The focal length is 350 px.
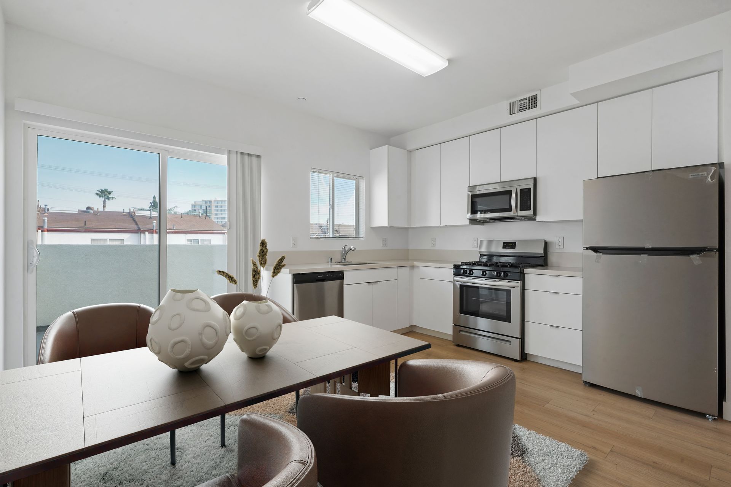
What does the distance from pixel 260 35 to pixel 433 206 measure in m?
2.78

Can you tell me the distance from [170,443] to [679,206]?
3.43m

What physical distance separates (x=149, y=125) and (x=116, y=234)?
3.09 ft

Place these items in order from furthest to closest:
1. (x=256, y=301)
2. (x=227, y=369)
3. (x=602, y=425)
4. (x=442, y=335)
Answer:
1. (x=442, y=335)
2. (x=602, y=425)
3. (x=256, y=301)
4. (x=227, y=369)

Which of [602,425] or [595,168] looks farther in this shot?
[595,168]

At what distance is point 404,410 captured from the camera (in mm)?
904

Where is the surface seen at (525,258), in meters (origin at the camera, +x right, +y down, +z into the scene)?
(1.75, 0.17, 3.86)

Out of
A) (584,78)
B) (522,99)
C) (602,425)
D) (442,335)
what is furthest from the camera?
(442,335)

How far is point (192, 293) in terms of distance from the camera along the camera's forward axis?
1.25m

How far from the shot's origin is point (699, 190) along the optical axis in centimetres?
232

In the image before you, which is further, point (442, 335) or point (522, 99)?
point (442, 335)

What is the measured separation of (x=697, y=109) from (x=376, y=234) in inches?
131

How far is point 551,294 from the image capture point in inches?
128

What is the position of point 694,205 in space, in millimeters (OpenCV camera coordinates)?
(2183, -252, 2340)

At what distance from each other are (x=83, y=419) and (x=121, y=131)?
2.67 metres

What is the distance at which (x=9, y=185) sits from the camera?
2.41m

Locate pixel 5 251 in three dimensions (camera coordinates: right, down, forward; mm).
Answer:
(-2461, 53, 2406)

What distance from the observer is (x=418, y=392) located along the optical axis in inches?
55.9

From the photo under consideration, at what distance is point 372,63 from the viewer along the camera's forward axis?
289 cm

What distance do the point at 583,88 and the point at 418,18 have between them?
5.06 ft

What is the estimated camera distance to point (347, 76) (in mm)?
3125

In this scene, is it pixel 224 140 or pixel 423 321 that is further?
pixel 423 321

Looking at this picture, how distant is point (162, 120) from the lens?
119 inches
